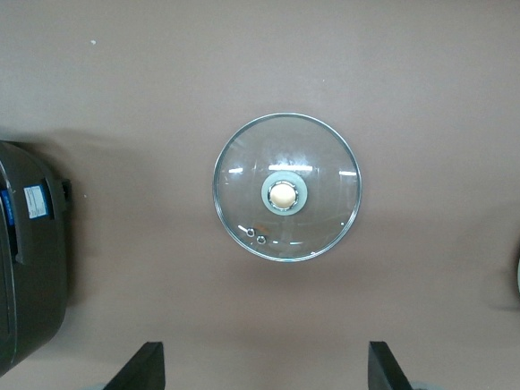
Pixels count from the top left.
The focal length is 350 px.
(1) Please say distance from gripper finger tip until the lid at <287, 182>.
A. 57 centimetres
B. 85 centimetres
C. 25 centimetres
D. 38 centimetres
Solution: D
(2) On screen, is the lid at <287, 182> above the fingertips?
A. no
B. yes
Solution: B
